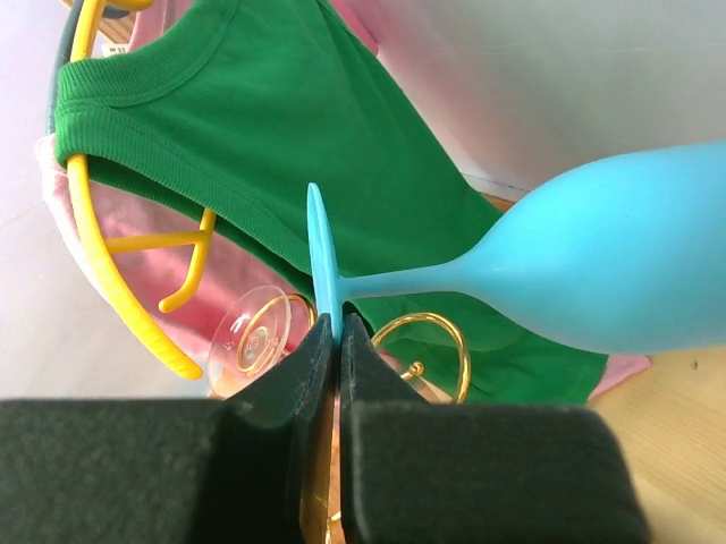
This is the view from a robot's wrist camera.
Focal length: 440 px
[INFO] range to pixel 646,397: 16 inches
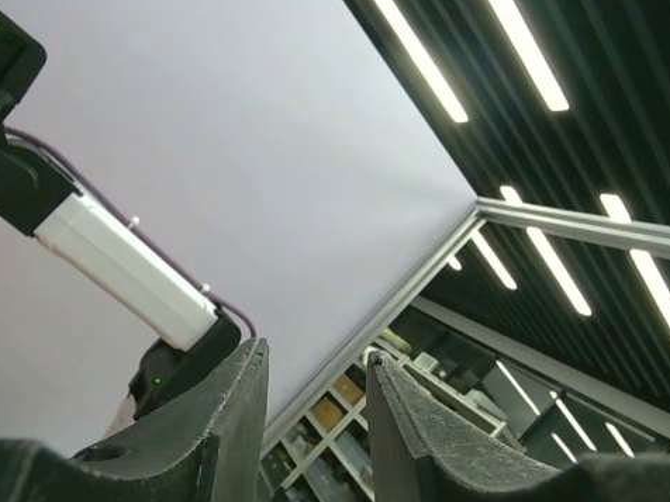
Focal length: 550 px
[INFO] range to pixel 158,14: 30 inches
